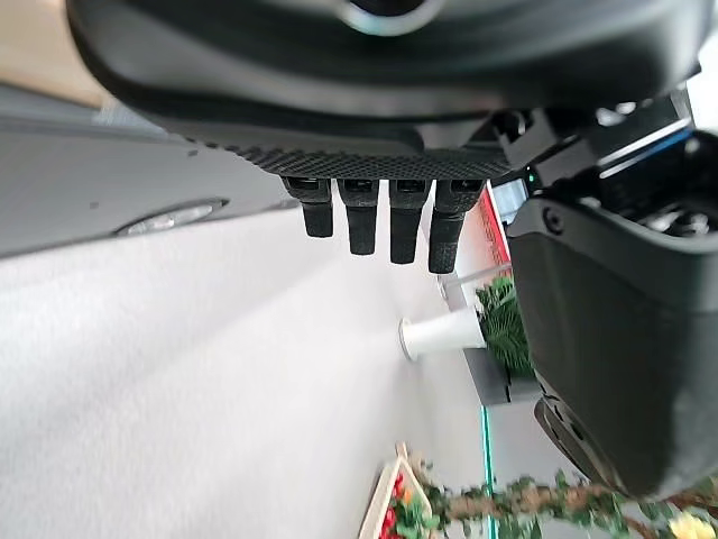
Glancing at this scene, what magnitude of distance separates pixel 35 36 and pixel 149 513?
647 mm

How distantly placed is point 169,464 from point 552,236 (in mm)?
738

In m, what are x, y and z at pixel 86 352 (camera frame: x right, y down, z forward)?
(-0.453, 0.111, 0.529)

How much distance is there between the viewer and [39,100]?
0.673ft

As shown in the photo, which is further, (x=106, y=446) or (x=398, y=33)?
(x=106, y=446)

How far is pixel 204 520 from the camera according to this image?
0.62 metres

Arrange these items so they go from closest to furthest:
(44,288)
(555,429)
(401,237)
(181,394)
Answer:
(555,429)
(401,237)
(44,288)
(181,394)

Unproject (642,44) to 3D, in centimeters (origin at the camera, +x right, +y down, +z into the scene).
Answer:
(3.3, -2.9, 4.1)

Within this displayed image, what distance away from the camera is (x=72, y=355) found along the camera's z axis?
50.8 cm

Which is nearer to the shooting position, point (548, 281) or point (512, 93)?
point (512, 93)

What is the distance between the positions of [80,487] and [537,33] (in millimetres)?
687

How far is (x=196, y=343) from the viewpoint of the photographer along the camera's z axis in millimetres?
719

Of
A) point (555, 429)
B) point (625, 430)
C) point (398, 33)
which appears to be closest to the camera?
point (398, 33)

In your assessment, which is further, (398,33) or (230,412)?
(230,412)

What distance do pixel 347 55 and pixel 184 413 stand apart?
75.9 cm

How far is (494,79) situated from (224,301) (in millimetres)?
872

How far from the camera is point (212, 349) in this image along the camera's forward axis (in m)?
0.75

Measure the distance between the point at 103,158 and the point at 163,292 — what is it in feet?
1.46

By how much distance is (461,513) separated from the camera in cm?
125.4

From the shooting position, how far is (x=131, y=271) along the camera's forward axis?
634mm

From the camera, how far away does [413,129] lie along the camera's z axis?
0.181ft

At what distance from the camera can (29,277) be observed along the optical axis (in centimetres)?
48.5

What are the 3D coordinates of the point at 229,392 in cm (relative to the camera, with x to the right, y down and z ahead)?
(-32.8, 24.8, 75.8)
